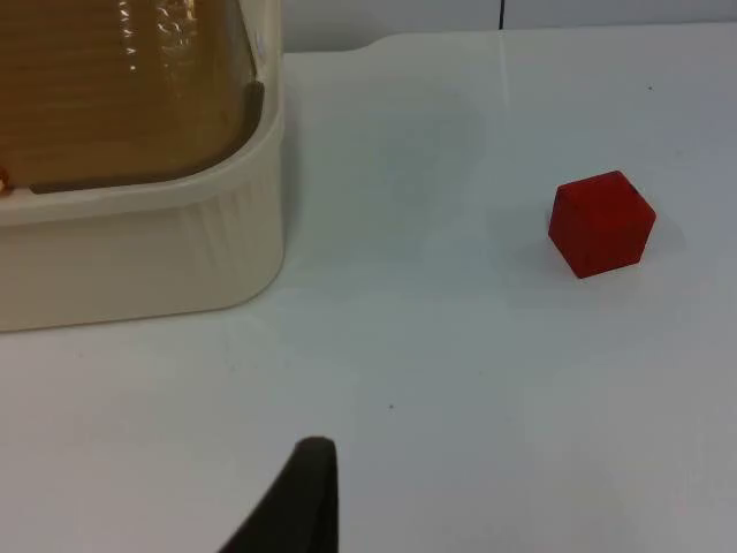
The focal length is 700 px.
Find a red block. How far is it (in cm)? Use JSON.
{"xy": [601, 222], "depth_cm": 47.8}
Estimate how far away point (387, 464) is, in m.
0.422
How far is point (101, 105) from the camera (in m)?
0.398
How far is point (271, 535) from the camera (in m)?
0.083
